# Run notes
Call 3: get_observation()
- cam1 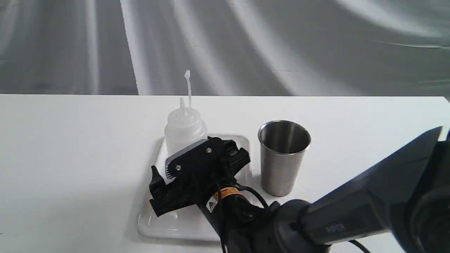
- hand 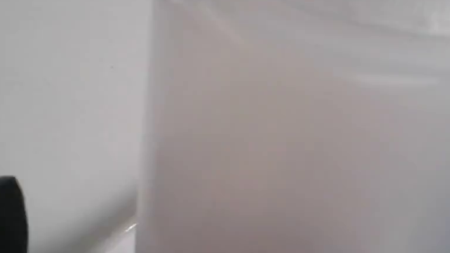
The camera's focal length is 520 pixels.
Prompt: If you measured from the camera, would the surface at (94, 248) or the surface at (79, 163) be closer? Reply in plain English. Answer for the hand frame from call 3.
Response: It looks like the surface at (94, 248) is nearer.

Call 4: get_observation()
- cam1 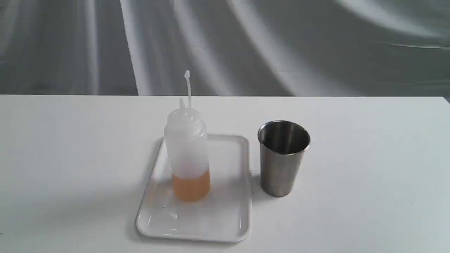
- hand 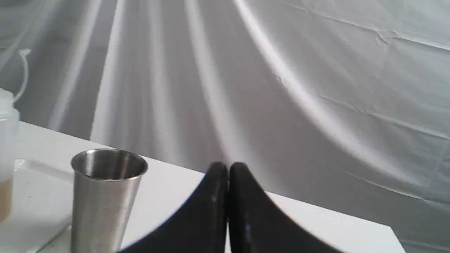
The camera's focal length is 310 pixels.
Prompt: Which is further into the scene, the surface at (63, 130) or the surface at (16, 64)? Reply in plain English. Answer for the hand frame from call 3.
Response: The surface at (16, 64) is farther.

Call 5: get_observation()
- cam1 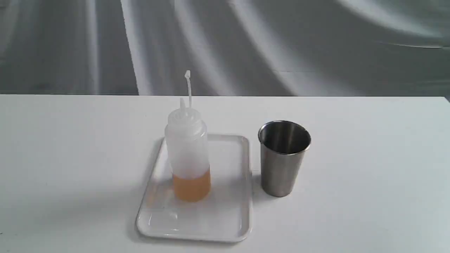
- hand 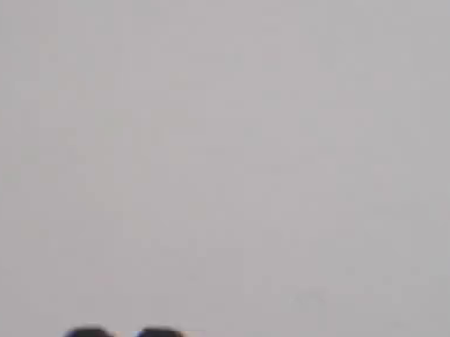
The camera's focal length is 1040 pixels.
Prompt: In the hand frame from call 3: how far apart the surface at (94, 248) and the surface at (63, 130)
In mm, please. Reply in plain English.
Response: Approximately 79 mm.

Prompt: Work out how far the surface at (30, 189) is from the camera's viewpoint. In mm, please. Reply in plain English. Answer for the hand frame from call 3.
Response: It's 229 mm away.

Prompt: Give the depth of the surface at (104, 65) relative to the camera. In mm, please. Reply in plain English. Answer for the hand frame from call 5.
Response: Approximately 544 mm.

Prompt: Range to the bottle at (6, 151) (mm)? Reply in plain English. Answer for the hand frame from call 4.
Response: Somewhere near 388 mm.

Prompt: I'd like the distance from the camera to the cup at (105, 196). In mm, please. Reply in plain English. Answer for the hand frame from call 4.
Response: I'd estimate 347 mm.

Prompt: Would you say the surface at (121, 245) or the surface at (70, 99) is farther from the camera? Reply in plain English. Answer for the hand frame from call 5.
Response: The surface at (70, 99) lies farther out.

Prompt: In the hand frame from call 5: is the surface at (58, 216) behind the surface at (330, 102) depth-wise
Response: No.

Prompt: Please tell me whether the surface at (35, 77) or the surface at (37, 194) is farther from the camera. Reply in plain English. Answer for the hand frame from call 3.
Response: Looks like the surface at (35, 77).

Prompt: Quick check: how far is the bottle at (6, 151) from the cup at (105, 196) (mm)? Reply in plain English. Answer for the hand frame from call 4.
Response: Best guess: 151 mm.

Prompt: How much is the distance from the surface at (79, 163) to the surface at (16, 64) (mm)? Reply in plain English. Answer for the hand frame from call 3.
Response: Best guess: 96 mm.

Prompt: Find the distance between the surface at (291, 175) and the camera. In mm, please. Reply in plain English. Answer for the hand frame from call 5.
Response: Roughly 480 mm from the viewpoint.

